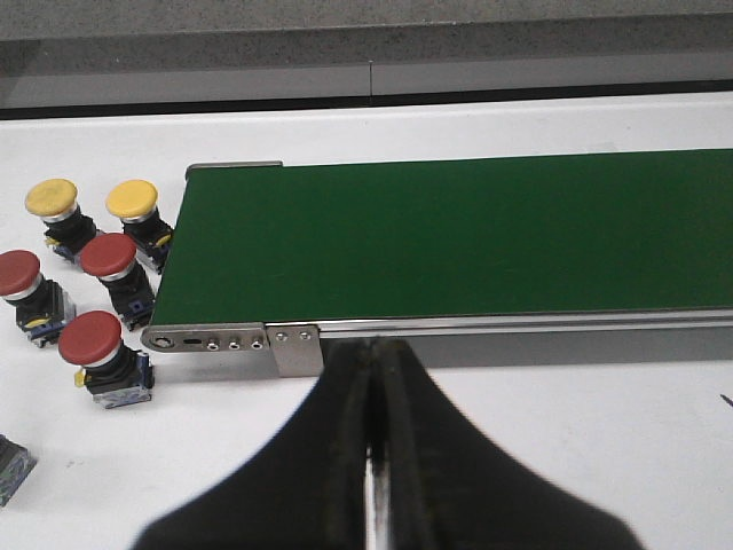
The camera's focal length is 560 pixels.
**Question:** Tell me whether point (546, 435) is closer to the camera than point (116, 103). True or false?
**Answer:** True

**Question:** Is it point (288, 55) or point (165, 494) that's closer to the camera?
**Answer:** Point (165, 494)

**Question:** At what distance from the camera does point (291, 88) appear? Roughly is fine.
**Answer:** ~0.60 m

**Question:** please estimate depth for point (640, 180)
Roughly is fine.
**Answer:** ~0.44 m

